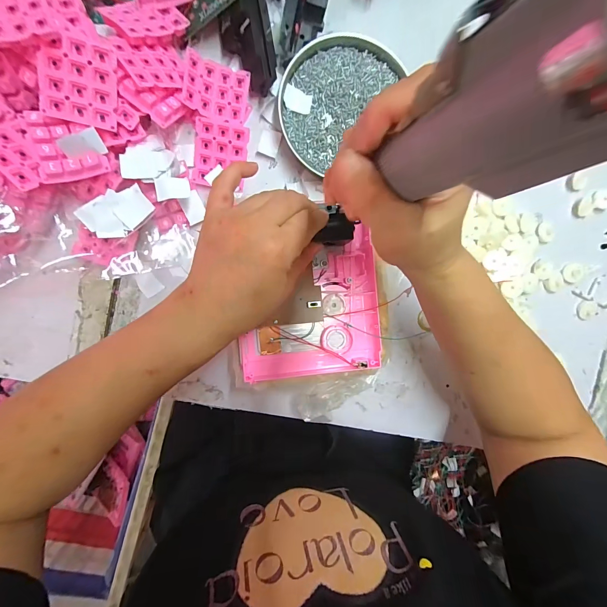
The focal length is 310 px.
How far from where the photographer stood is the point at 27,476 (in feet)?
0.648

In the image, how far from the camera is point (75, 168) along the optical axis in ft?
0.812

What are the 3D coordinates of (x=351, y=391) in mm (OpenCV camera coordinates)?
(52, 97, 339)

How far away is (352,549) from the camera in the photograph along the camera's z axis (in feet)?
0.699

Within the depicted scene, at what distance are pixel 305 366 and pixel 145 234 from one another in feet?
0.662

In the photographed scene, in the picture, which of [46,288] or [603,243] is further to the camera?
[603,243]

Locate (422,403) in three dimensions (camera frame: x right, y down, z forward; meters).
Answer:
(0.139, 0.117, 0.363)

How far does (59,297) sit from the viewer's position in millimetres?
297

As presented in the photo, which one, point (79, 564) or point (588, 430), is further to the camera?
point (79, 564)

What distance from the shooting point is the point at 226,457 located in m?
0.365

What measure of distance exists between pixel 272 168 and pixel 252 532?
1.054ft

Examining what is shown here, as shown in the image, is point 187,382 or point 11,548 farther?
point 187,382

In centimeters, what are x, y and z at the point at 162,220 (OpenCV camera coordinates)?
(-13.7, -8.1, 30.1)

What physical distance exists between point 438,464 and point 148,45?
808mm

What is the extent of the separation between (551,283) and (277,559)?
399 mm

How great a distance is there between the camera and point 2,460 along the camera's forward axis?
20.0 cm

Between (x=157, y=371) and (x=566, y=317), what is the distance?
452 mm

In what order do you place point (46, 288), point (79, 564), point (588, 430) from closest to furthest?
point (588, 430) → point (46, 288) → point (79, 564)

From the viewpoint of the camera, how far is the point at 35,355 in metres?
0.303

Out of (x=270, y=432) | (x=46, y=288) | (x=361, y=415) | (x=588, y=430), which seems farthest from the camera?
(x=270, y=432)

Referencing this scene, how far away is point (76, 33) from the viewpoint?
238 mm

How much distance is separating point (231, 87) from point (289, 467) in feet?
1.421

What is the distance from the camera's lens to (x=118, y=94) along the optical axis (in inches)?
10.08
